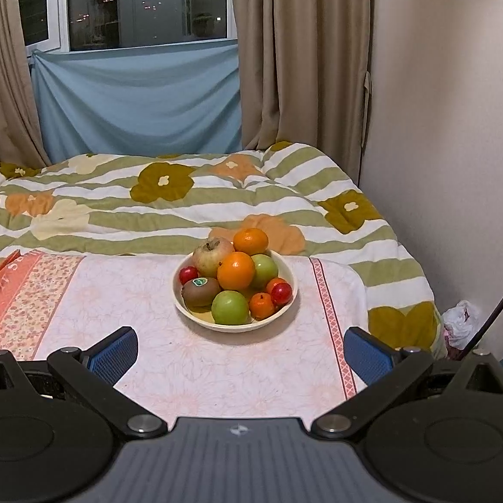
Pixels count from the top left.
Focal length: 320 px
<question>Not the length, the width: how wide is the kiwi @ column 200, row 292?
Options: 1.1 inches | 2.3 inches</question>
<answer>2.3 inches</answer>
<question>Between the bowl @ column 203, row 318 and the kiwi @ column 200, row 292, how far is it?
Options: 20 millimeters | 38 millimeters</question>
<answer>38 millimeters</answer>
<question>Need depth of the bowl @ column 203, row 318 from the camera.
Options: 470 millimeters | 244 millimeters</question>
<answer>470 millimeters</answer>
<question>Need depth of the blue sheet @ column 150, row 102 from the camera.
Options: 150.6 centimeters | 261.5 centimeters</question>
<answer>150.6 centimeters</answer>
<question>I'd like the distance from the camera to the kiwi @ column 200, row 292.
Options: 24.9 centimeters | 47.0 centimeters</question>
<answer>47.0 centimeters</answer>
